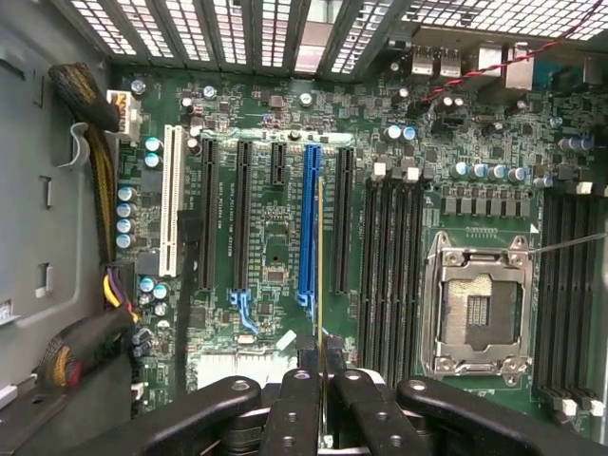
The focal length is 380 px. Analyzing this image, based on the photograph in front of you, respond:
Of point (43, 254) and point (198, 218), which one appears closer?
point (43, 254)

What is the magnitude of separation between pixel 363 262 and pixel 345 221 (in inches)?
1.17

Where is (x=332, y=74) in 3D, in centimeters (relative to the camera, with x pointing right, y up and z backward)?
(1.8, 9.5, -22.5)

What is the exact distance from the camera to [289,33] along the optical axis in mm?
179

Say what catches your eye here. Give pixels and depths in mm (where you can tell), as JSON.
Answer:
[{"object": "motherboard", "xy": [276, 237], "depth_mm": 234}, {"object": "ram", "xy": [321, 266]}, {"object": "empty CPU socket", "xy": [476, 309], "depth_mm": 248}]

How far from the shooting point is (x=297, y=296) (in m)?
0.230

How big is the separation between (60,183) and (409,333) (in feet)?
0.703

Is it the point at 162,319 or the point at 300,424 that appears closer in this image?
the point at 300,424

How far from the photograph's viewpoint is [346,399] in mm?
97

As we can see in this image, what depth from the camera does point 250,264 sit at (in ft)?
0.764

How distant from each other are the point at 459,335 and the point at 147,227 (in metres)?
0.210

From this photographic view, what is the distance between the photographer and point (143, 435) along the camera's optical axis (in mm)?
77

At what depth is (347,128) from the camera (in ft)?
0.777

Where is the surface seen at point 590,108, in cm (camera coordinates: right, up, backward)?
(19.9, 8.6, -25.6)

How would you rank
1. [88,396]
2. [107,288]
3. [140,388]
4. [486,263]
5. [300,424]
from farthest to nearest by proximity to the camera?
[486,263] → [140,388] → [107,288] → [88,396] → [300,424]

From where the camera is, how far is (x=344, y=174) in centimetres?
22.7

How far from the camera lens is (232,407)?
9.1 cm

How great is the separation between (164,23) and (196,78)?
5.2 cm
